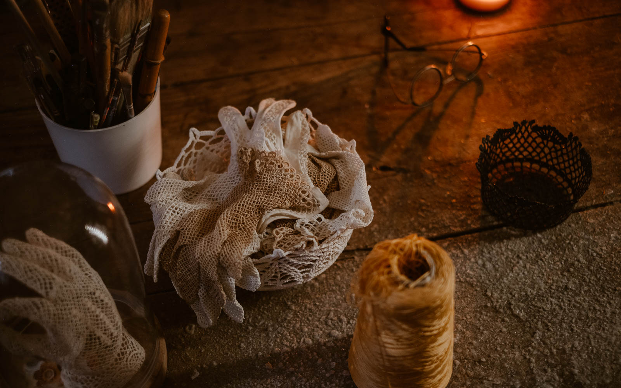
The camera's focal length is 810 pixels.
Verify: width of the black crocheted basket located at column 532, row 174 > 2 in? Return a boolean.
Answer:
True
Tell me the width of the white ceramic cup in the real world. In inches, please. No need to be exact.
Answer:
5
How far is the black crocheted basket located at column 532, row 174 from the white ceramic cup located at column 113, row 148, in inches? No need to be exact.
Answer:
18
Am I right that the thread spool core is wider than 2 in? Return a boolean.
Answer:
False
